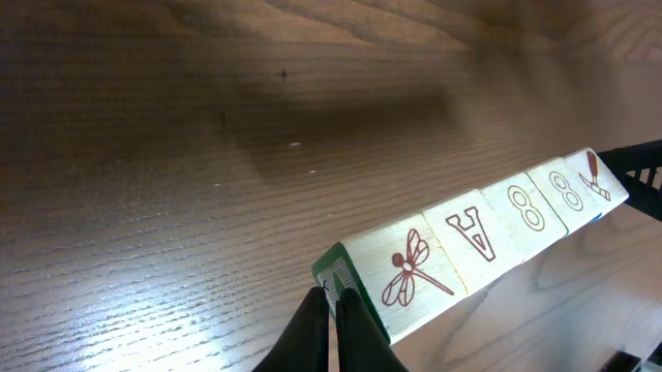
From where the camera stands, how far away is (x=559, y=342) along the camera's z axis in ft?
1.170

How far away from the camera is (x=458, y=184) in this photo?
0.248 m

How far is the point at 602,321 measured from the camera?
417mm

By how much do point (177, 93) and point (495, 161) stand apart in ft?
0.782

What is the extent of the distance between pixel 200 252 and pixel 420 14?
19.5cm

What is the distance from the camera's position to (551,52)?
12.23 inches

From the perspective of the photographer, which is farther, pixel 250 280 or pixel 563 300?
pixel 563 300

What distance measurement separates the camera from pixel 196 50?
0.146 metres

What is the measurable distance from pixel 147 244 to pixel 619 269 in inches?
21.58

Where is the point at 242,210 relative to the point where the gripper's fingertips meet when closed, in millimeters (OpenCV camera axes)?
(-43, -22, 67)

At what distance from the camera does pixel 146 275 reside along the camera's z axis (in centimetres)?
14.1

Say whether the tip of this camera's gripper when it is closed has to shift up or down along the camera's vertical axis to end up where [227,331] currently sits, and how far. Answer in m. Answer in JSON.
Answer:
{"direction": "down", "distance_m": 0.036}

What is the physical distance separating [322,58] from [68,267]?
0.148 meters

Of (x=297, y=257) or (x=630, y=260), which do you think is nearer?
(x=297, y=257)

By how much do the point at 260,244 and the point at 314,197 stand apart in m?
0.038

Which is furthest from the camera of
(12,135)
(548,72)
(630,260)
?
(630,260)

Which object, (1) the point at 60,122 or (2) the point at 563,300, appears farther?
(2) the point at 563,300

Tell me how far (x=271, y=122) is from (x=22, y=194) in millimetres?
100

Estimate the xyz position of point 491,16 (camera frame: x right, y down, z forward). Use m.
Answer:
(0.123, -0.133, 0.258)

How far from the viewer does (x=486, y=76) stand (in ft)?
0.850

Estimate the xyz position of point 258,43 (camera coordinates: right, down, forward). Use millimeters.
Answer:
(-36, -69, 161)

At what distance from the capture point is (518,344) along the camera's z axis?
0.311 meters

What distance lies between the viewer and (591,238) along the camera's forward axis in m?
0.384

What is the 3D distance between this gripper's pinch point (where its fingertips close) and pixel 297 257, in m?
0.086

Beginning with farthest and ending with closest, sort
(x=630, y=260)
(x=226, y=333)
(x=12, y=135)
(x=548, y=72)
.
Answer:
(x=630, y=260), (x=548, y=72), (x=226, y=333), (x=12, y=135)

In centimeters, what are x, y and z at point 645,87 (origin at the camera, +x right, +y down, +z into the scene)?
(42.3, -13.5, 45.0)

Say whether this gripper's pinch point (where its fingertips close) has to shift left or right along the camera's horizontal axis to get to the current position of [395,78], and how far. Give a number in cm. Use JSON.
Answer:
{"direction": "right", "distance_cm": 4.0}
